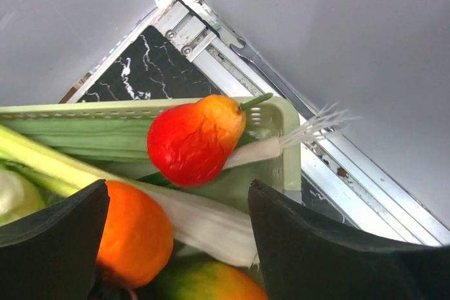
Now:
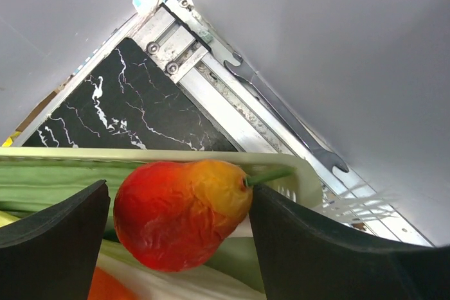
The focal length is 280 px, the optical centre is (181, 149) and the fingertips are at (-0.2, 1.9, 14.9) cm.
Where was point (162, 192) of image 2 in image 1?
[181, 120]
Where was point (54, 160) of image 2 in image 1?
[98, 115]
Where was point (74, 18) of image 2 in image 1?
[109, 10]
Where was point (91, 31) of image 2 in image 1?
[121, 22]
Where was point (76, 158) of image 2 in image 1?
[115, 110]
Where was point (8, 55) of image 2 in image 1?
[57, 39]
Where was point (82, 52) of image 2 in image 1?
[113, 39]
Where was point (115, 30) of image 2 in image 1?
[139, 21]
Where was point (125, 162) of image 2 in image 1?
[153, 114]
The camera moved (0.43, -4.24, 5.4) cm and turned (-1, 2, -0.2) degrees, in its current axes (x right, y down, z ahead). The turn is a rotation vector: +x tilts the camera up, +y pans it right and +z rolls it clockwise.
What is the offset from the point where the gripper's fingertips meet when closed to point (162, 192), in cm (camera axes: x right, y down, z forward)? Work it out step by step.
Same point in image 1: (181, 120)
Lens distortion: small
Corrected for the turn = (181, 120) rotated by (1, -2, 0.2) degrees = (171, 115)
Disparity in y = 115 - 192 = -77 px
Pixels from centre = 115 - 149 = -34 px
Depth = (focal length * move down - pixels from centre * move ahead) / disparity = (280 * (-4.24) - (-34) * 5.4) / (-77) = (-1187.2 - (-183.6)) / (-77) = -1003.6 / (-77) = 13.0 cm
Right of the camera = (x - centre x) * depth / focal length = (162 - 181) * 13.0 / 280 = -0.9 cm
Down from the camera = (y - centre y) * depth / focal length = (192 - 149) * 13.0 / 280 = 2.0 cm
Offset = (right, down, depth) - fingertips = (-0.9, 2.0, 13.0) - (-0.2, 1.9, 14.9) = (-0.7, 0.1, -1.9) cm
If I closed now, would that point be between the fingertips? maybe
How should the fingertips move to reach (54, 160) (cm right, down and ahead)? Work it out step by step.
Same point in image 1: (98, 115)
Lens distortion: small
Corrected for the turn = (98, 115) rotated by (1, -2, 0.2) degrees = (87, 109)
Disparity in y = 109 - 160 = -51 px
Pixels from centre = 109 - 149 = -40 px
Depth = (focal length * move down - pixels from centre * move ahead) / disparity = (280 * (-4.24) - (-40) * 5.4) / (-51) = (-1187.2 - (-216)) / (-51) = -971.2 / (-51) = 19.0 cm
Right of the camera = (x - centre x) * depth / focal length = (54 - 181) * 19.0 / 280 = -8.6 cm
Down from the camera = (y - centre y) * depth / focal length = (160 - 149) * 19.0 / 280 = 0.7 cm
Offset = (right, down, depth) - fingertips = (-8.6, 0.7, 19.0) - (-0.2, 1.9, 14.9) = (-8.4, -1.2, 4.1) cm
If I closed now, would that point be between the fingertips? no
